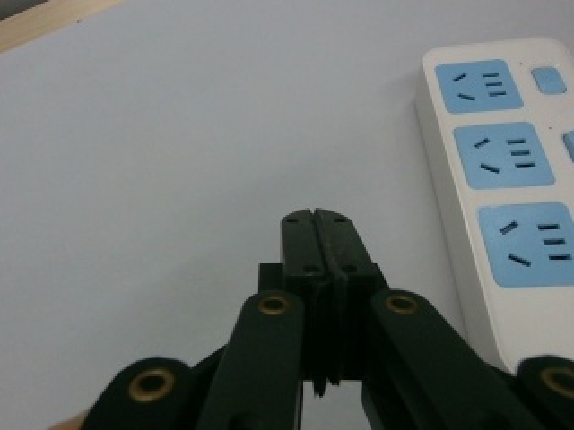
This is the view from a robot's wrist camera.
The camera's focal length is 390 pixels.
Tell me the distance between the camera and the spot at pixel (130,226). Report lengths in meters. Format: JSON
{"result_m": 0.207}
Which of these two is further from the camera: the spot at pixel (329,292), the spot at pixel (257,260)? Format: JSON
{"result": "spot at pixel (257,260)"}
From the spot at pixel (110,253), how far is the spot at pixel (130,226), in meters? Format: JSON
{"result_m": 0.017}
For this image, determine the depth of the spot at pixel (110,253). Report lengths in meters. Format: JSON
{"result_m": 0.201}
